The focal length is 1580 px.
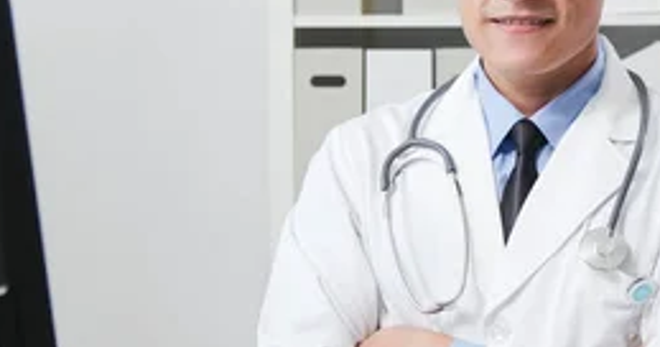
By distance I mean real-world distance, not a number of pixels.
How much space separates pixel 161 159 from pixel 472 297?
1463 mm

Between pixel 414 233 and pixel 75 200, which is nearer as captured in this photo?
pixel 414 233

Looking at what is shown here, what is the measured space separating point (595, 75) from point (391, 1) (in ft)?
4.10

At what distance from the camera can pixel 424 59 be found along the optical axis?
2.70m

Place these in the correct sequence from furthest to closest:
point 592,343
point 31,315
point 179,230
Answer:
point 179,230, point 592,343, point 31,315

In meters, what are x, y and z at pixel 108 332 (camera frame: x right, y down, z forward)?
(-0.45, 0.32, 3.18)

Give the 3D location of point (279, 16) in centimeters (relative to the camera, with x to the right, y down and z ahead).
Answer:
(-9, -26, 266)

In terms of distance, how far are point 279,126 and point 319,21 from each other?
0.19 metres

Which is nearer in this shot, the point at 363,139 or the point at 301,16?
the point at 363,139

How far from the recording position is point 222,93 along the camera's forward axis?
311cm

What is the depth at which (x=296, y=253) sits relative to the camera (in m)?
1.84

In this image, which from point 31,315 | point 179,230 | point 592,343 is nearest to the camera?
point 31,315

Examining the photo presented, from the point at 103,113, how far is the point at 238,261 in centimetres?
40

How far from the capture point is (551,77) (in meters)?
1.85

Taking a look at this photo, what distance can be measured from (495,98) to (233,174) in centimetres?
133

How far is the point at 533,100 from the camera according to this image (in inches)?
73.5

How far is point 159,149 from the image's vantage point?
123 inches

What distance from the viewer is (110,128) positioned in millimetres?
3133

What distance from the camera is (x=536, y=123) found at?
1841 millimetres

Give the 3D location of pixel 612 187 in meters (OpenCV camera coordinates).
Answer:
(0.31, 0.02, 1.77)

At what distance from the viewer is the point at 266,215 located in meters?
3.14

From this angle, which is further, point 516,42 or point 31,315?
point 516,42

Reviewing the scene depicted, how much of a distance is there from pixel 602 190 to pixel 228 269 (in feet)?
4.89
